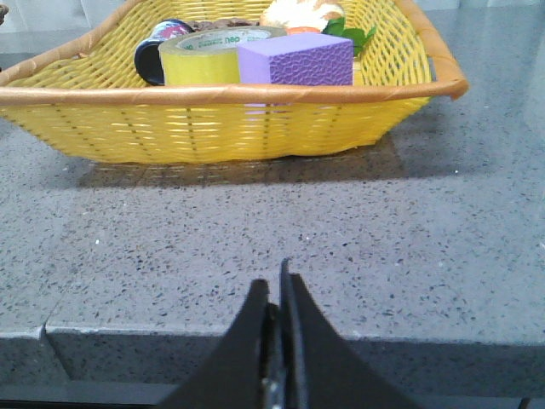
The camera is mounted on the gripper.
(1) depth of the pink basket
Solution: I don't see a pink basket.
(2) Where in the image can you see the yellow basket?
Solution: (214, 129)
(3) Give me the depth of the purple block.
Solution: roughly 0.260m
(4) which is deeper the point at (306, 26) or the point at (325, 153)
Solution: the point at (306, 26)
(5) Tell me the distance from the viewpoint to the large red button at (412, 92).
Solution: I don't see any large red button in this image.
